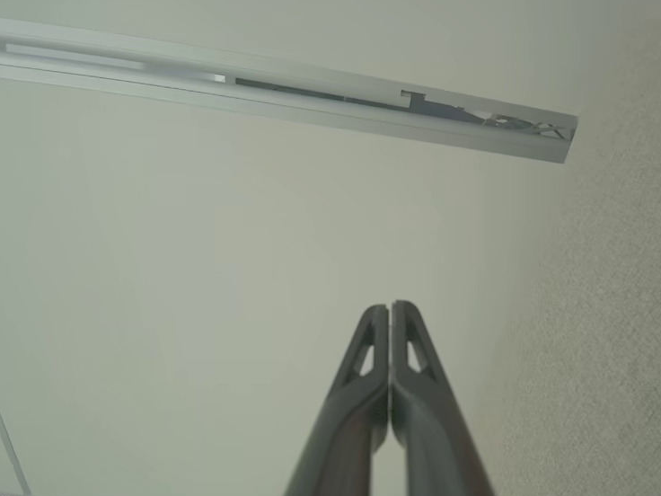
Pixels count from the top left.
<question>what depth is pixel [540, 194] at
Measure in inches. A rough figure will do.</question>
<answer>roughly 26 inches</answer>
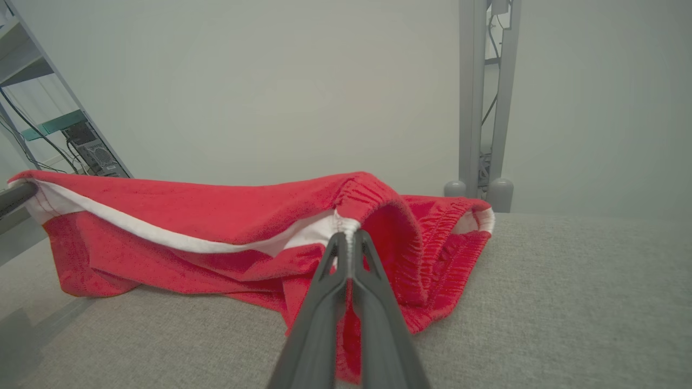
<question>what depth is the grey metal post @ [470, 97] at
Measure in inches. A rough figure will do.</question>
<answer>roughly 16 inches</answer>
